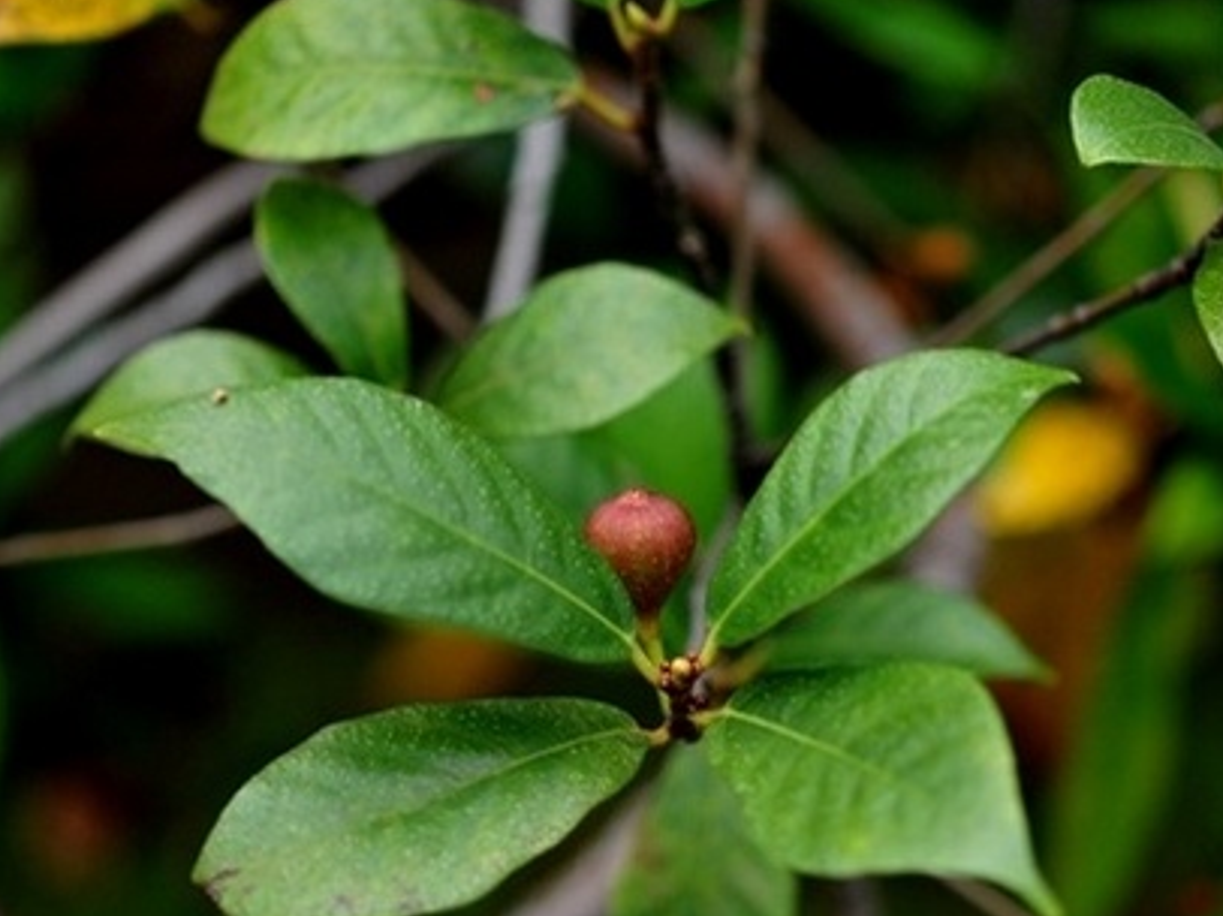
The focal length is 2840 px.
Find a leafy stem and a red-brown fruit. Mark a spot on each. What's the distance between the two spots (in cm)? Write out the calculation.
Leafy stem: at (1146, 281), depth ~ 31.2 cm
Red-brown fruit: at (643, 543), depth ~ 30.1 cm
Offset across the image ~ 6.2 cm
Depth offset = 31.2 - 30.1 = 1.1 cm
Distance = sqrt(offset across the image**2 + depth offset**2) = sqrt(6.2**2 + 1.1**2) = 6.3 cm
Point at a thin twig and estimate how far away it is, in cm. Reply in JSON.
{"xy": [58, 543], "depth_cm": 40.8}
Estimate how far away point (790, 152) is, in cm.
57.2
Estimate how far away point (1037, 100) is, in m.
0.56
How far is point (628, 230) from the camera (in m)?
0.58
